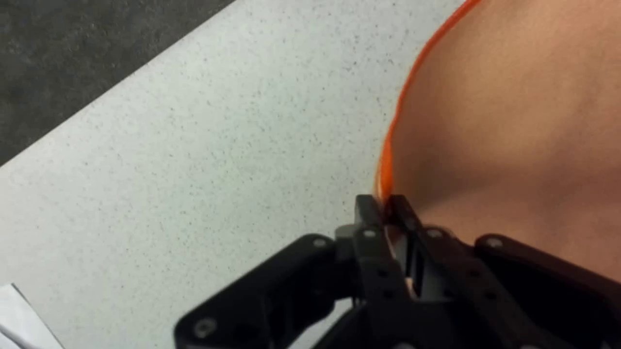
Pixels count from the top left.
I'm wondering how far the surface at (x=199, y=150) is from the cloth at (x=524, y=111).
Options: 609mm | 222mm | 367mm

222mm

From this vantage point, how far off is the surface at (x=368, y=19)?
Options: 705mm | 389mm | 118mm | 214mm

214mm

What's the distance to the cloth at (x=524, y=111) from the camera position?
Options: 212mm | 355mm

212mm

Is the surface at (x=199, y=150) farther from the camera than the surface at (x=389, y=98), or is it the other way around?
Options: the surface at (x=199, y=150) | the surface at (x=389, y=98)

the surface at (x=199, y=150)

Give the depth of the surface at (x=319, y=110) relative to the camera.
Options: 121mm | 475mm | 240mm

240mm

